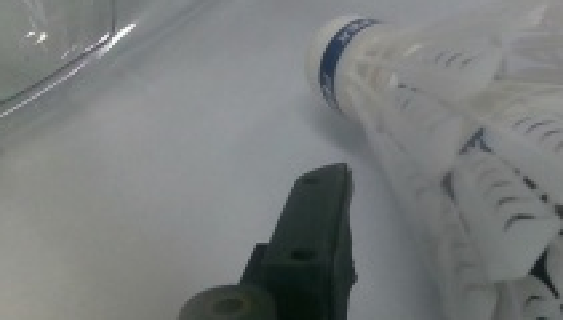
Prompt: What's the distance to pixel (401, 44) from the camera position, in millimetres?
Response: around 127 millimetres

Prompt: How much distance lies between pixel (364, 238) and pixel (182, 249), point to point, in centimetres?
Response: around 4.5 centimetres

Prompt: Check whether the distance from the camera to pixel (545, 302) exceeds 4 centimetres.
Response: yes

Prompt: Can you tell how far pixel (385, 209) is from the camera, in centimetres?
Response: around 13.5 centimetres

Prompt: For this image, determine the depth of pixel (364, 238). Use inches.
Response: around 5.2 inches

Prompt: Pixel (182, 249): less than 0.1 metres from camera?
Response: no

